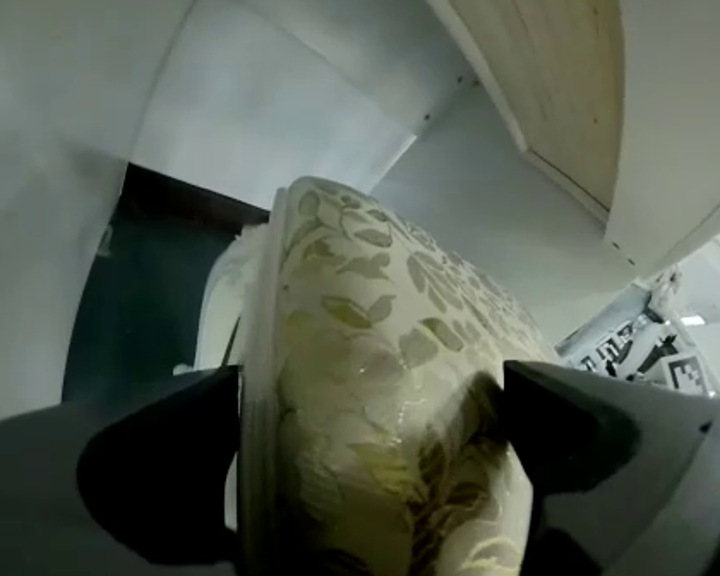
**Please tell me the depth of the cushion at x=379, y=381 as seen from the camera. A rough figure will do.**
0.08 metres

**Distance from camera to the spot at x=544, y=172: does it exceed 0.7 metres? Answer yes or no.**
no

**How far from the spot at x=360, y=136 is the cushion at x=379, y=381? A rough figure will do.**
0.63 metres

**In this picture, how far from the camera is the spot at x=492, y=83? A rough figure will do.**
0.25 metres

